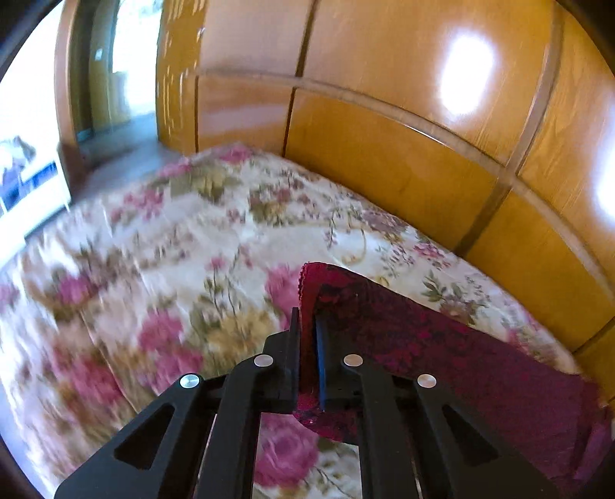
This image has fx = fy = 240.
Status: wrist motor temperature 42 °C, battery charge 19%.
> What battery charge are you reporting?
19% charge
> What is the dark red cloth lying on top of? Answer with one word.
Bedspread
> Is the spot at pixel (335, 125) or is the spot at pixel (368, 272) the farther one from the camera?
The farther one is the spot at pixel (335, 125).
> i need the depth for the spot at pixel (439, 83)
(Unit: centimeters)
Depth: 23.7 centimeters.
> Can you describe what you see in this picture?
Your black gripper is at a dark red cloth lying on a flowered bedspread, with glossy brown wooden panels behind it.
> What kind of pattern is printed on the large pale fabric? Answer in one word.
Floral
